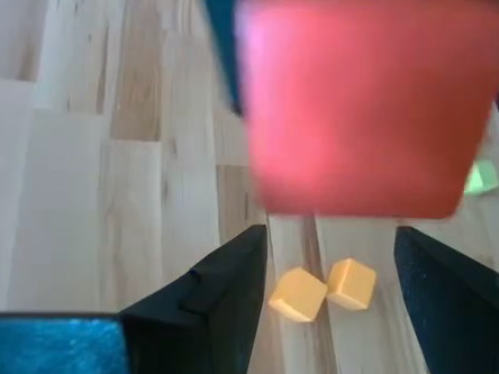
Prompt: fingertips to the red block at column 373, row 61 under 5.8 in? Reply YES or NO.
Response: YES

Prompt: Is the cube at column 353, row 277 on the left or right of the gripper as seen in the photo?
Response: Right

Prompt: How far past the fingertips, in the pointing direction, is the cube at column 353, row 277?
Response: 6.1 in

